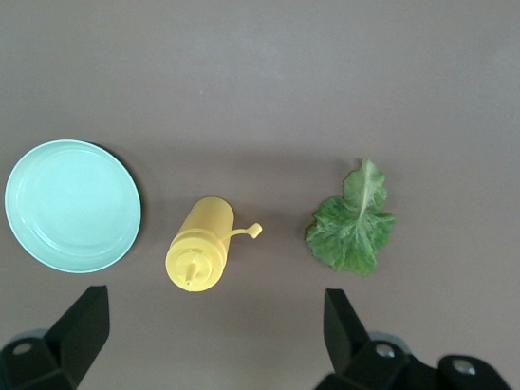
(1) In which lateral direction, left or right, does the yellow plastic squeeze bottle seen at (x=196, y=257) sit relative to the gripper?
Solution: left
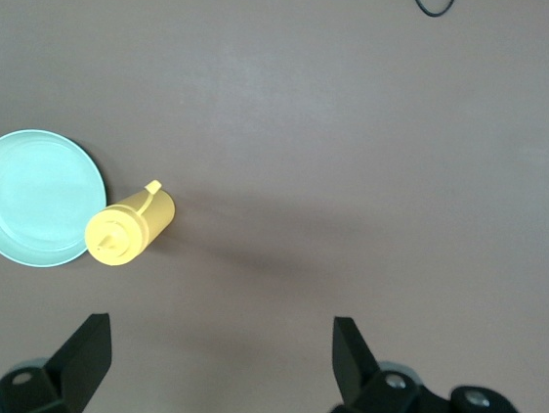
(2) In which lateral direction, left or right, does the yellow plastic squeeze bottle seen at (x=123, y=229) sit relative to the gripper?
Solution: left
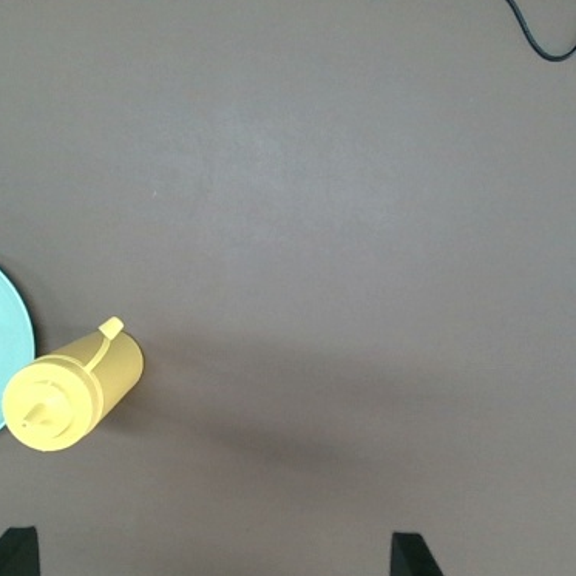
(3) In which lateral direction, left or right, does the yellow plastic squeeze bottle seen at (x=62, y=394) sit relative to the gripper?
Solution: left
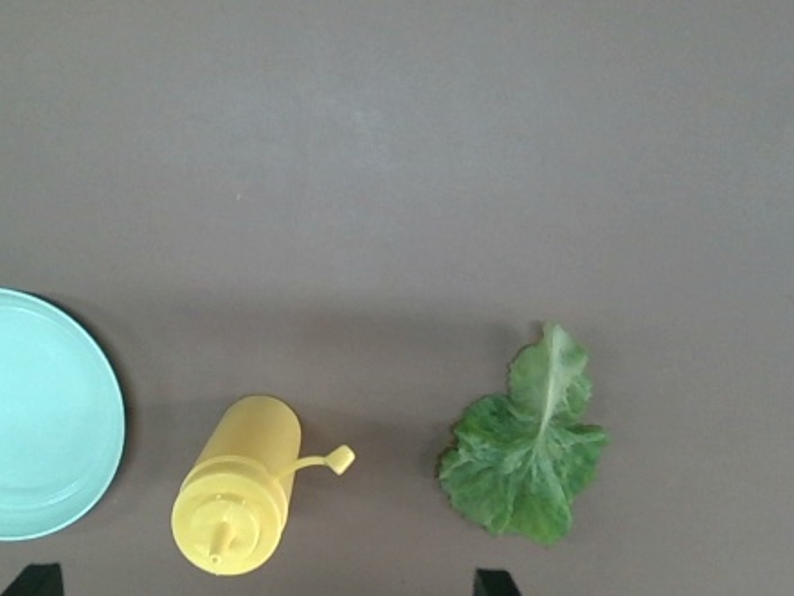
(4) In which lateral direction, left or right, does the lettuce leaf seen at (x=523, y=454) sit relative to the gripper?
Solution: right
